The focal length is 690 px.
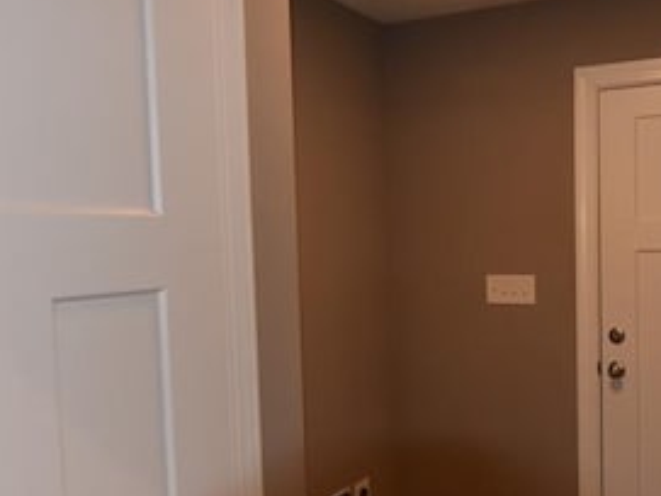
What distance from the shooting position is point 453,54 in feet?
9.73

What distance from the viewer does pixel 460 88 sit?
9.71ft

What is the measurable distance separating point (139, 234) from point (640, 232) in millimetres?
2094

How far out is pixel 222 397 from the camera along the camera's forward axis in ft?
4.19

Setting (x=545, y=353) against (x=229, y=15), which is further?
(x=545, y=353)

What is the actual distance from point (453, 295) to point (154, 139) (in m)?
2.05

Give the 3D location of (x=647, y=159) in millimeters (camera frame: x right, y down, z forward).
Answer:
(1236, -343, 2574)

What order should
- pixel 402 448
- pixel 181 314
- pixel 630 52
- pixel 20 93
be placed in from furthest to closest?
pixel 402 448
pixel 630 52
pixel 181 314
pixel 20 93

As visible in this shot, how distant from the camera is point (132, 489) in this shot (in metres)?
1.12

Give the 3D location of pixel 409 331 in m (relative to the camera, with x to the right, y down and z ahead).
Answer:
(0.37, 0.39, 3.12)

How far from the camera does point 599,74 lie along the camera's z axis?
2.64 meters

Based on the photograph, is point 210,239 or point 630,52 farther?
point 630,52

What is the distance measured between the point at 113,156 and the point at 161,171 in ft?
0.28

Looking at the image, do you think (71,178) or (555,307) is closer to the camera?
(71,178)

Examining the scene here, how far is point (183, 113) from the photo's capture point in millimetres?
1220

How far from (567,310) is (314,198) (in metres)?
1.12

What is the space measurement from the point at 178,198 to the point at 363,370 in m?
1.86

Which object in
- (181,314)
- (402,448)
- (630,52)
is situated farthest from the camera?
(402,448)

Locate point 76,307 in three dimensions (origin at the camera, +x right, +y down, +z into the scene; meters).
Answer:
(-0.36, 0.09, 1.05)

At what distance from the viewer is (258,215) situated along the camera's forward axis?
137 cm

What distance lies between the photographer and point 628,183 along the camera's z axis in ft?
8.59

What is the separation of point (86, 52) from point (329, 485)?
2.07m

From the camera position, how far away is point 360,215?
297 cm
